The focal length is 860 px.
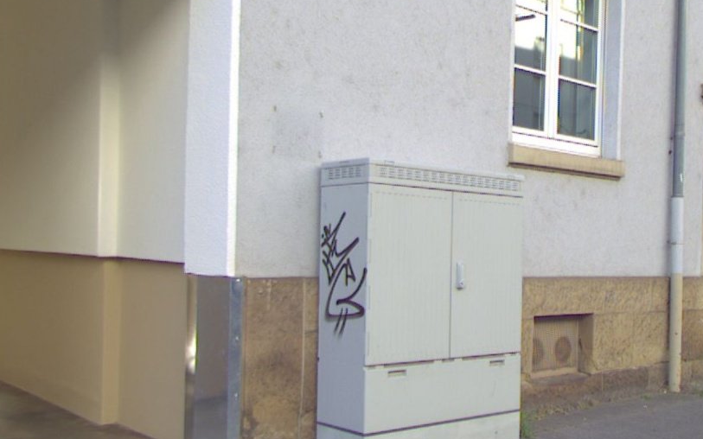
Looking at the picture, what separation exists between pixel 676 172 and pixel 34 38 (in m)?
5.89

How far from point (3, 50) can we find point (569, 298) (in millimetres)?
5508

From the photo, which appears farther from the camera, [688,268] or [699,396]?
[688,268]

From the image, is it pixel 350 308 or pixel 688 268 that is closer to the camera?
pixel 350 308

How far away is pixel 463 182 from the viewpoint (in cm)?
560

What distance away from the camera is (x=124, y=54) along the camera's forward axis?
6.45m

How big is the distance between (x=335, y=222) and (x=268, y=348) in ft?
2.83

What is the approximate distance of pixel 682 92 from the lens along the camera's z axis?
8.01 meters

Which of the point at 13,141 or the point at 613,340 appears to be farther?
the point at 13,141

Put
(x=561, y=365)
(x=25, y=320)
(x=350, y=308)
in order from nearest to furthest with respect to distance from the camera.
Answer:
(x=350, y=308)
(x=561, y=365)
(x=25, y=320)

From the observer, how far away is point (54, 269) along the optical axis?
7.31m

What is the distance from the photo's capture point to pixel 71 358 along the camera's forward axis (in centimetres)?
701

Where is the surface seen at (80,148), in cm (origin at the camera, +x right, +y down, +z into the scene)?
(-201, -51, 672)

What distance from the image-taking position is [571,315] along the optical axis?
24.2 feet

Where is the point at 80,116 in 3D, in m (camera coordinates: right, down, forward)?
(-2.00, -0.74, 6.73)

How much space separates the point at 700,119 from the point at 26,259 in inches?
257

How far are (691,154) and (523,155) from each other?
2.63 metres

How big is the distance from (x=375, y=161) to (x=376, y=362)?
3.81 feet

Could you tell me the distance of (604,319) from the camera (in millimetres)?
7382

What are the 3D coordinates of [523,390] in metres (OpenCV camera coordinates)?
(1.39, 1.31, 6.71)

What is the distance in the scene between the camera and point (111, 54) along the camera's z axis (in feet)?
21.4

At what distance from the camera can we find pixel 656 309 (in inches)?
309

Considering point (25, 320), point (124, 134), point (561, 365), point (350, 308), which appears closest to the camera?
point (350, 308)
